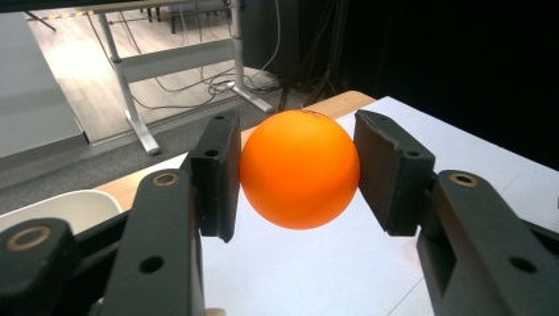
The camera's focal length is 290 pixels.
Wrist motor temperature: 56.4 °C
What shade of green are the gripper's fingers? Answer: Black
what is distance of the ball seen at 299,170 to the camera
Give it in cm. Roughly is fine. Reply in plain English. Answer: Close to 9 centimetres.
Please tell me the depth of the spot at pixel 499,191 as seen from the camera. Give it in cm. Roughly is fine. Reply in plain English. Answer: The depth is 44 centimetres.
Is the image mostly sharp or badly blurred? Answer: Sharp
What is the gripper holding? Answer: An orange ball
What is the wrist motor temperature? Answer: 56.4 °C
What distance separates the spot at pixel 41,170 from the camera? Give it in cm. Roughly is fine. Reply in plain English. Answer: Depth: 143 centimetres.
